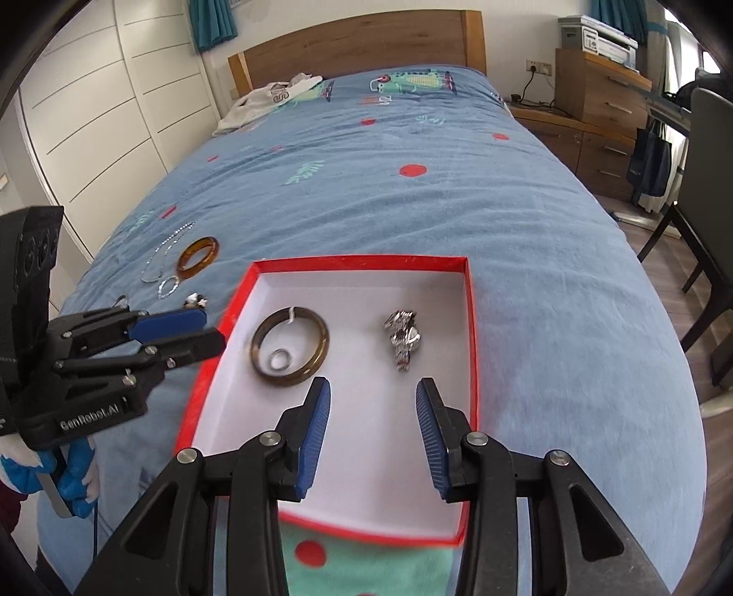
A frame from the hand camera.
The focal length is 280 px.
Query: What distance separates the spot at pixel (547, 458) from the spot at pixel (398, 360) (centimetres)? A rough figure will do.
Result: 15 centimetres
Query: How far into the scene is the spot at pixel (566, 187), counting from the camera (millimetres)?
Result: 349 millimetres
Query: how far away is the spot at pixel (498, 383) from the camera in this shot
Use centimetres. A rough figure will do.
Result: 18 centimetres
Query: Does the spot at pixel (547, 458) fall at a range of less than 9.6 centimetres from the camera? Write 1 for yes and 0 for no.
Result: 1
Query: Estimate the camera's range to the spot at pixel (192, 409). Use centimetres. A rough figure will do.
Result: 18 centimetres
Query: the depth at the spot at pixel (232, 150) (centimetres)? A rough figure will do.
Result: 75 centimetres
